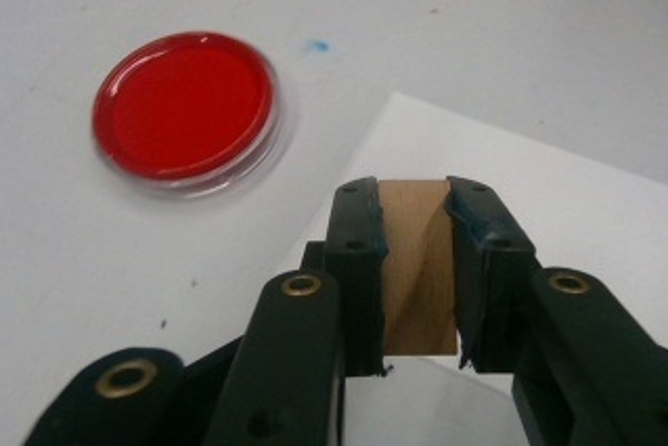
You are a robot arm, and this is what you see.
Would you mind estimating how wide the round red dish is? Around 77 mm, I'd say.
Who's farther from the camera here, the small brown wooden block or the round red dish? The round red dish.
